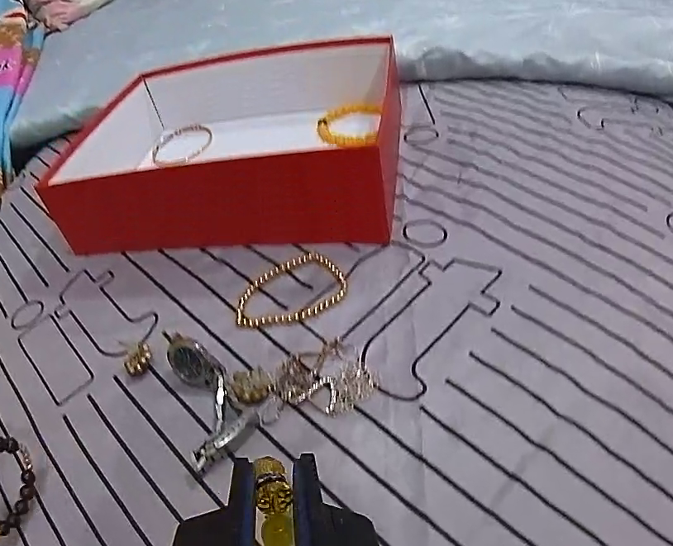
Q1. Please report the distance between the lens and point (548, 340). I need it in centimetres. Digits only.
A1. 23.7

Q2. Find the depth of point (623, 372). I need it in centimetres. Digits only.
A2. 21.6

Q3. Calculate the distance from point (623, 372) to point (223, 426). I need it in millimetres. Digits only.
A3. 194

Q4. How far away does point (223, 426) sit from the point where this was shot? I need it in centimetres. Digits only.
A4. 22.6

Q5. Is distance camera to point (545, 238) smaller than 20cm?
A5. No.

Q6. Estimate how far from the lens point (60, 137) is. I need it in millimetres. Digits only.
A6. 512

